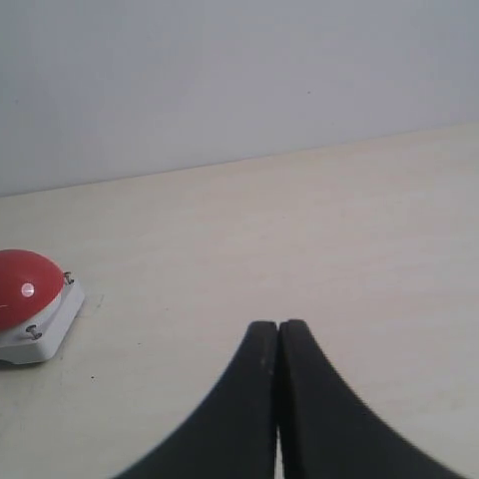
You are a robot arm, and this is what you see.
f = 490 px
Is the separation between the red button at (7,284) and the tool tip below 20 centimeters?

no

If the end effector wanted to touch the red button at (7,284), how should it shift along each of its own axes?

20.2 centimeters left, 10.7 centimeters down and 24.0 centimeters forward

